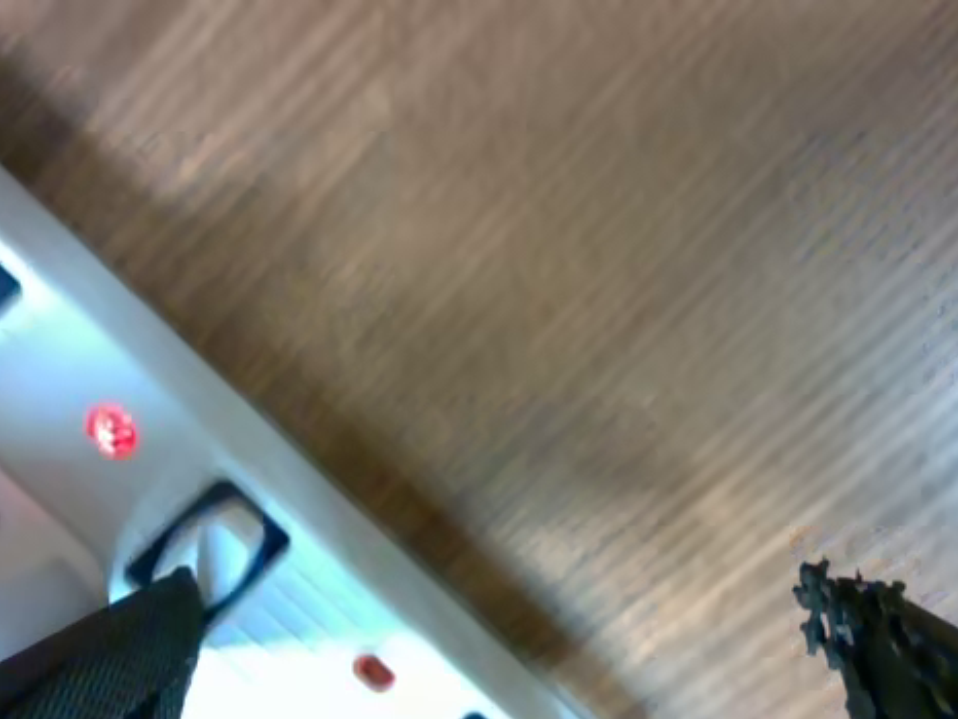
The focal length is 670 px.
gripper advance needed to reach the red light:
0.013 metres
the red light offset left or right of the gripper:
left by 0.060 metres
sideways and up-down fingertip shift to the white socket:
left by 0.061 metres / up by 0.023 metres
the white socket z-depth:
0.079 metres
